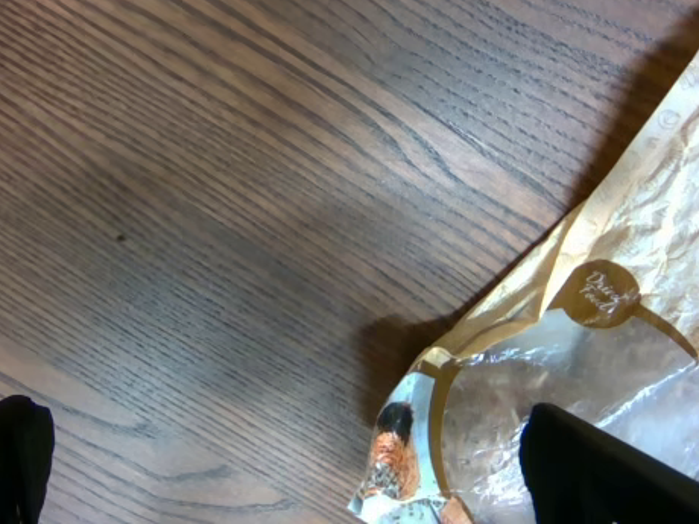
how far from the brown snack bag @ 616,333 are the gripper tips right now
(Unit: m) 0.127 meters
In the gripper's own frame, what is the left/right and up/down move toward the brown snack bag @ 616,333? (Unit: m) 0.109 meters right, 0.021 meters down
